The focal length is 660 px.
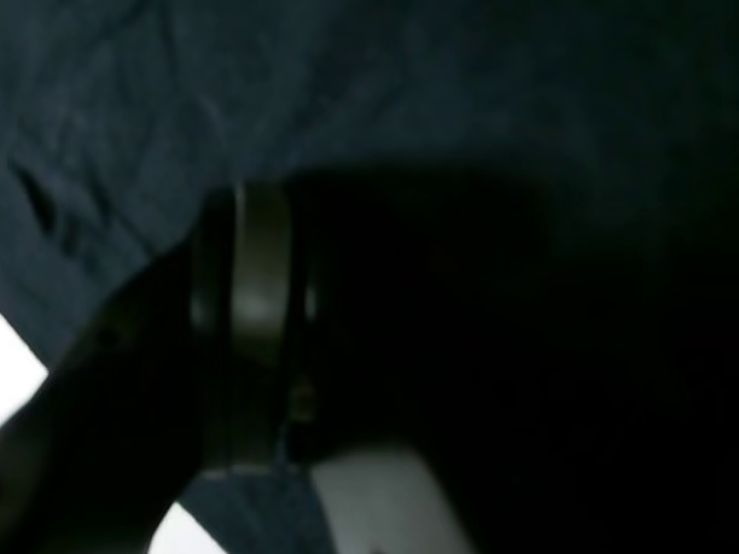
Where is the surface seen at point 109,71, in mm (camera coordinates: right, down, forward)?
(-64, -51, 151)

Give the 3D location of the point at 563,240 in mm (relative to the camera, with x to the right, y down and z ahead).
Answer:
(31, -6, 117)

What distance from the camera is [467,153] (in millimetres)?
121

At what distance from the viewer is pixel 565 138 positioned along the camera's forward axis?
11.3 centimetres

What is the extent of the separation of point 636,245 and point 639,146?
16 mm

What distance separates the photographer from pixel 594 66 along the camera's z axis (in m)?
0.109

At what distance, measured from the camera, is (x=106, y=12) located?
0.486 feet

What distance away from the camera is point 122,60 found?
0.489ft

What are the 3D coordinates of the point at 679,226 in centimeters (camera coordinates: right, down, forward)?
(4.6, -0.8, 11.0)

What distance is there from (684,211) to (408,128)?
0.046 metres

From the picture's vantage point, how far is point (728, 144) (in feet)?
0.342

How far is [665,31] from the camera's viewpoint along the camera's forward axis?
0.104 meters

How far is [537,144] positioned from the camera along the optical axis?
0.115 metres

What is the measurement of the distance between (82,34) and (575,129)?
0.117m

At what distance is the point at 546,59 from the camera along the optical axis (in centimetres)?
11.2
